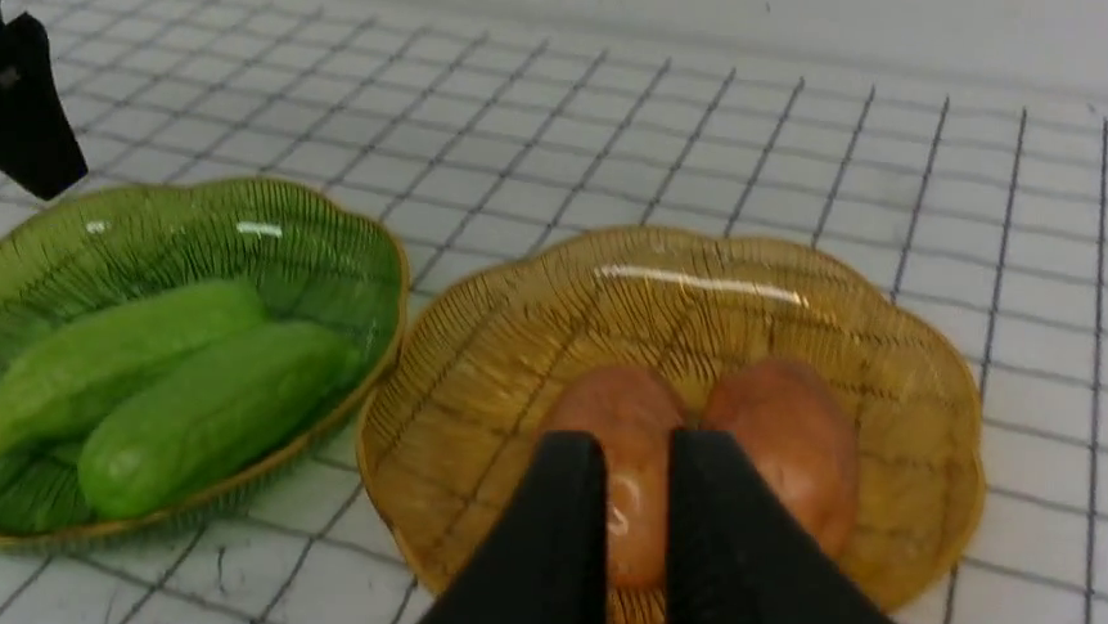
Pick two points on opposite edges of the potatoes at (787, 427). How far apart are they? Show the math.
Actual span ~ 6.3 cm
Endpoints: (734, 373), (857, 499)
Apparent span = sqrt((857 - 734)**2 + (499 - 373)**2) = 176 px
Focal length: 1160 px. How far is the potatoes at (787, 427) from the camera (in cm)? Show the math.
Depth = focal length * actual span / apparent span = 1160 * 6.3 / 176 = 41.5 cm
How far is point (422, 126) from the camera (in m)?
0.75
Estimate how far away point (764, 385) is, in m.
0.44
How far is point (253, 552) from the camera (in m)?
0.46
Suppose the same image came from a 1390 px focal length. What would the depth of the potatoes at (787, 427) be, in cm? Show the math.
Depth = focal length * actual span / apparent span = 1390 * 6.3 / 176 = 49.8 cm
